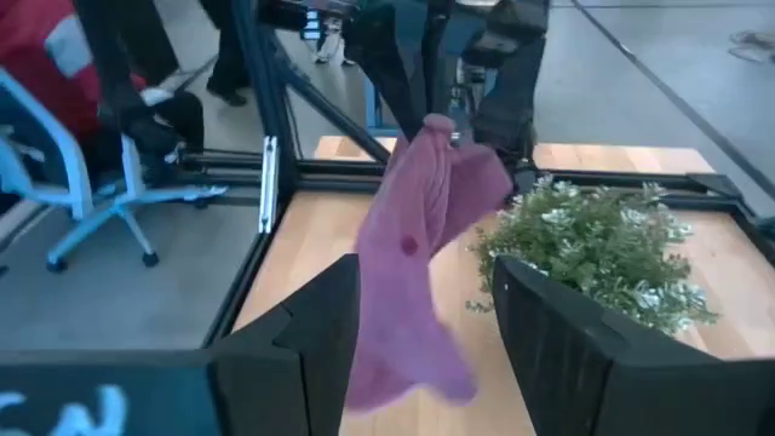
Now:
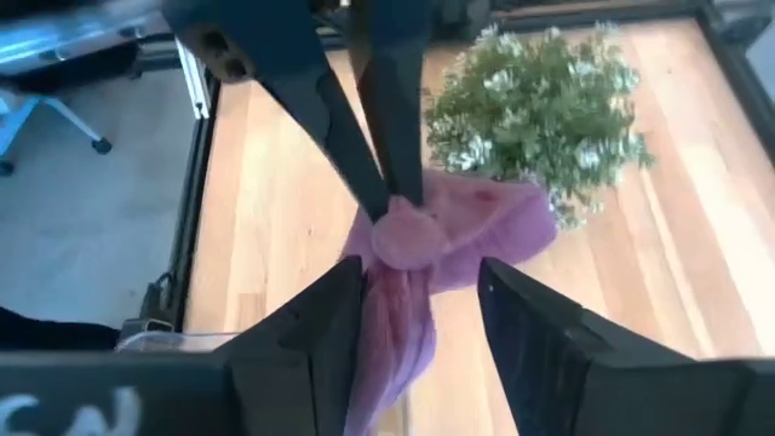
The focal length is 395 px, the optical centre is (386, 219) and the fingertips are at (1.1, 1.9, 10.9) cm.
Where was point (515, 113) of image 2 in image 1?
[572, 243]
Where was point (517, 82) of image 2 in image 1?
[573, 220]
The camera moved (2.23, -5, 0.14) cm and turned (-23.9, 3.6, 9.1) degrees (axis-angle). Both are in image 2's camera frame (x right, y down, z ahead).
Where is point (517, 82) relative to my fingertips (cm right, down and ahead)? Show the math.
Match in image 1: (573, 220)
Lens distortion: small
Corrected for the turn = (573, 220) rotated by (23.9, -3.6, -9.1) degrees = (545, 17)
Shift in y = 17 - 82 = -65 px
Pixels from centre = 17 - 219 = -202 px
Depth = (focal length * move down - pixels from centre * move ahead) / shift = (395 * (-5) - (-202) * 0.14) / (-65) = (-1975 - (-28.28)) / (-65) = -1946.72 / (-65) = 29.9 cm
Right of the camera = (x - centre x) * depth / focal length = (517 - 386) * 29.9 / 395 = 9.9 cm
Down from the camera = (y - centre y) * depth / focal length = (82 - 219) * 29.9 / 395 = -10.4 cm
Offset = (right, down, depth) - fingertips = (9.9, -10.4, 29.9) - (1.1, 1.9, 10.9) = (8.8, -12.3, 19.0) cm
Between the fingers? no
